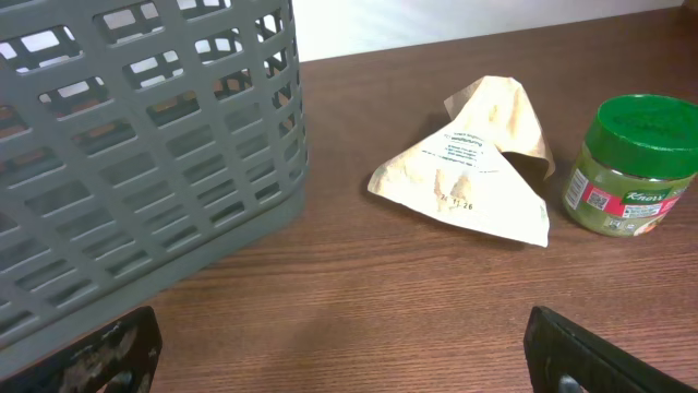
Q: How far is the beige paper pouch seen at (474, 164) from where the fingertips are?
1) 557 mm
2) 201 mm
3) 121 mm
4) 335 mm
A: 2
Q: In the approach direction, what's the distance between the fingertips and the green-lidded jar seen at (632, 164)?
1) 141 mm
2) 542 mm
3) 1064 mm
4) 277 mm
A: 1
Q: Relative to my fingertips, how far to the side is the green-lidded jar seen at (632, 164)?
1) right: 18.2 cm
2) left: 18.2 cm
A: 1
